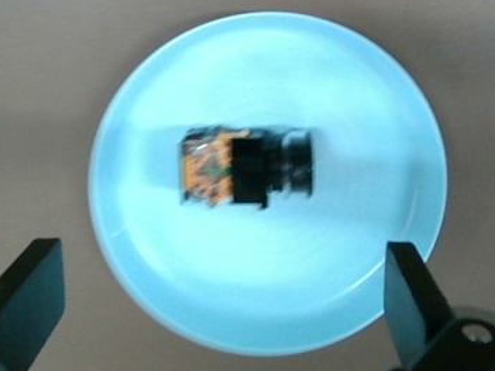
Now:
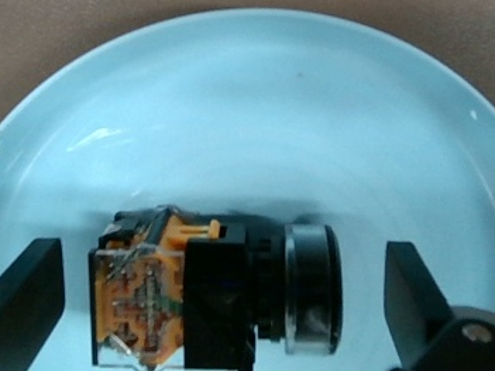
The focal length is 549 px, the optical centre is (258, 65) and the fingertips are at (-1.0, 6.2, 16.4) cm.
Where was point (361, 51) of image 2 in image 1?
[325, 35]
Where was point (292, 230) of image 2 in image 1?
[287, 134]
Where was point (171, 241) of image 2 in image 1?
[222, 138]
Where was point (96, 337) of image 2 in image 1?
[182, 189]
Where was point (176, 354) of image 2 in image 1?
[227, 199]
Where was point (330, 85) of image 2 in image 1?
[308, 54]
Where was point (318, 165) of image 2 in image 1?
[302, 100]
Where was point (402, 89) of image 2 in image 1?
[349, 55]
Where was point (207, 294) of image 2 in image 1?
[244, 163]
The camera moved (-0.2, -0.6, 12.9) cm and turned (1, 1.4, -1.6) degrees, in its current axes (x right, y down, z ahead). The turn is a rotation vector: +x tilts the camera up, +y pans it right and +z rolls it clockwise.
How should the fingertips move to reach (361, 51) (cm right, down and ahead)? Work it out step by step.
Match in image 1: (325, 35)
Lens distortion: small
Without the rotation = (325, 35) rotated by (-1, -1.4, 1.6) degrees = (312, 46)
Parallax in x = 312 − 361 = -49 px
Pixels from centre = 312 − 258 = 54 px
Depth = (focal length × move right − pixels from centre × move ahead) ÷ parallax = (549 × (-0.2) − 54 × 12.9) ÷ (-49) = (-109.8 − 696.6) ÷ (-49) = -806.4 ÷ (-49) = 16.5 cm
Right of the camera = (x − centre x) × depth ÷ focal length = (361 − 258) × 16.5 ÷ 549 = 3.1 cm
Down from the camera = (y − centre y) × depth ÷ focal length = (51 − 65) × 16.5 ÷ 549 = -0.4 cm
Offset = (right, down, depth) − fingertips = (3.1, -0.4, 16.5) − (-1.0, 6.2, 16.4) = (4.1, -6.6, 0.1) cm
Between the fingers? no
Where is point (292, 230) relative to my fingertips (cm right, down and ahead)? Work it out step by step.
Match in image 1: (287, 134)
Lens distortion: small
Without the rotation = (287, 134) rotated by (-1, -1.4, 1.6) degrees = (272, 144)
Parallax in y = 144 − 230 = -86 px
Pixels from centre = 144 − 65 = 79 px
Depth = (focal length × move down − pixels from centre × move ahead) ÷ parallax = (549 × (-0.6) − 79 × 12.9) ÷ (-86) = (-329.4 − 1019.1) ÷ (-86) = -1348.5 ÷ (-86) = 15.7 cm
Right of the camera = (x − centre x) × depth ÷ focal length = (292 − 258) × 15.7 ÷ 549 = 1.0 cm
Down from the camera = (y − centre y) × depth ÷ focal length = (230 − 65) × 15.7 ÷ 549 = 4.7 cm
Offset = (right, down, depth) − fingertips = (1.0, 4.7, 15.7) − (-1.0, 6.2, 16.4) = (2.0, -1.5, -0.7) cm
Between the fingers? maybe
